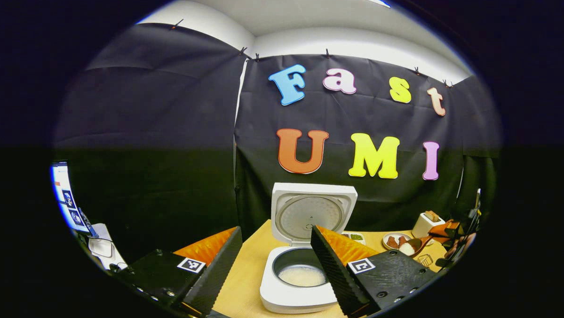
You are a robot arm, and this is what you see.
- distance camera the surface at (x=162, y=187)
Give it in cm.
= 54.8
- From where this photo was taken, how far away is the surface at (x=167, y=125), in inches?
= 21.6
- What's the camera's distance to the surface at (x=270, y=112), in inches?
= 35.7
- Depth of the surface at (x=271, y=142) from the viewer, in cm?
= 90.7
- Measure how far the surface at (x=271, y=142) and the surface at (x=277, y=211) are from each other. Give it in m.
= 0.605
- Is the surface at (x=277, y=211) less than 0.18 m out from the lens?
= no
